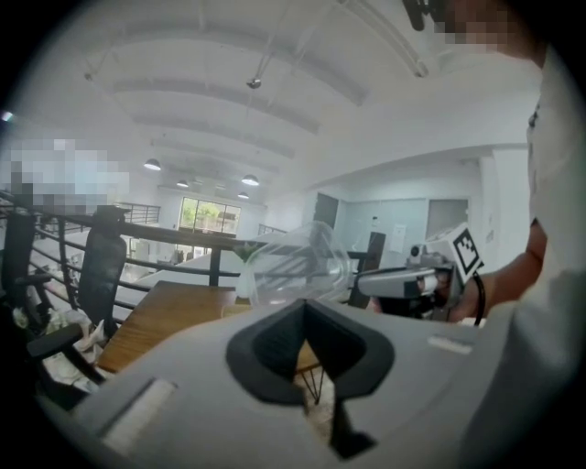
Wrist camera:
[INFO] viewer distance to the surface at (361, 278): 7.4 in.
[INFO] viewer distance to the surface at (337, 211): 179.5 in.
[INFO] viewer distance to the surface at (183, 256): 254.7 in.
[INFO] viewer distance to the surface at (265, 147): 163.5 in.
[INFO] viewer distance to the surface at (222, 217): 253.9 in.
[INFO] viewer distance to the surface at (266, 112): 103.0 in.
